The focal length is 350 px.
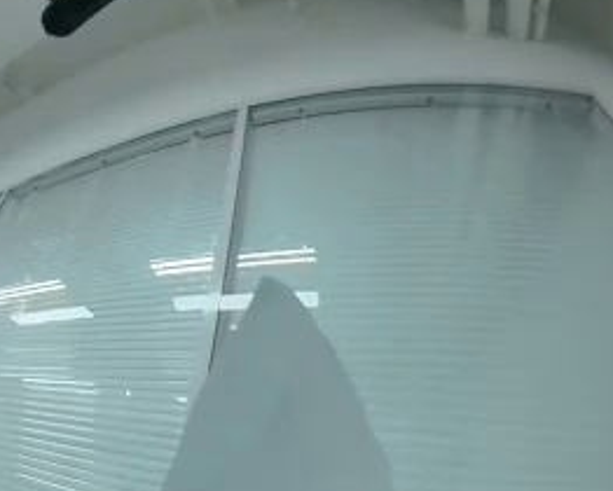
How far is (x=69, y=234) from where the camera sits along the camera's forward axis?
939 mm

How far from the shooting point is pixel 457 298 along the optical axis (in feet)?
2.24

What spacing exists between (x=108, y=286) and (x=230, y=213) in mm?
347

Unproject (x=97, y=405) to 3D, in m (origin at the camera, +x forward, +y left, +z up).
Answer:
(0.566, 0.404, -0.307)

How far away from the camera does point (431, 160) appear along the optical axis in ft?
3.08

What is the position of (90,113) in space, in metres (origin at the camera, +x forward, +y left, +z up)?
(1.422, 0.877, 0.652)

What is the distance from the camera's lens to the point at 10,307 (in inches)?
30.50

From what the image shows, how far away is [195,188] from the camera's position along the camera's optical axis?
973 millimetres

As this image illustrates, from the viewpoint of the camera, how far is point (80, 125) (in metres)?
1.38

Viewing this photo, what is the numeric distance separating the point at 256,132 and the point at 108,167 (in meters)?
0.52

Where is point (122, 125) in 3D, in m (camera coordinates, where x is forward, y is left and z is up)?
(1.262, 0.639, 0.495)

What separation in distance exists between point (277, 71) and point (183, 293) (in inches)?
36.09

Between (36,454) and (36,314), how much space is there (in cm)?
40.9

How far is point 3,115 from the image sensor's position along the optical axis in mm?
1884

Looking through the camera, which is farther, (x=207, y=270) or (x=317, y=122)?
(x=317, y=122)

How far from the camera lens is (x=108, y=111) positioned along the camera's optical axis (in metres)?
1.39

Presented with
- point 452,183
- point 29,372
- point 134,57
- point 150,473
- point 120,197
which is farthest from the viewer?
point 134,57

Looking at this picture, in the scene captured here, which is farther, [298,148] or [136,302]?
[298,148]

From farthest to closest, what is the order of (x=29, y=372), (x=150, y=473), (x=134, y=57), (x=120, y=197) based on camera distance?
1. (x=134, y=57)
2. (x=120, y=197)
3. (x=29, y=372)
4. (x=150, y=473)

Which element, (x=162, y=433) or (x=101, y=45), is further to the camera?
(x=101, y=45)

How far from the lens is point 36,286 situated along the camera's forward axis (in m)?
0.81

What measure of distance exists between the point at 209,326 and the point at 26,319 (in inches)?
21.78

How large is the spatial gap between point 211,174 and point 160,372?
0.59m
